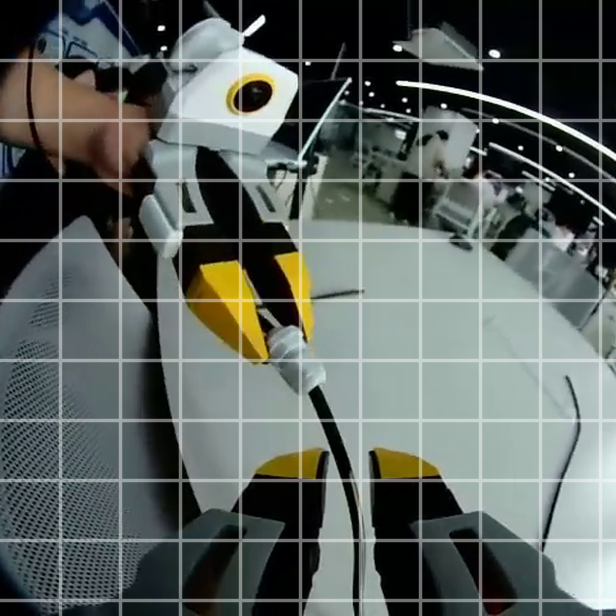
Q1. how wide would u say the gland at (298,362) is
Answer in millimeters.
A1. Around 17 mm.

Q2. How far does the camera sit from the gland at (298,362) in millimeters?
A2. Around 111 mm.

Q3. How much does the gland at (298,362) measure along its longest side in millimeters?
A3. Around 30 mm.

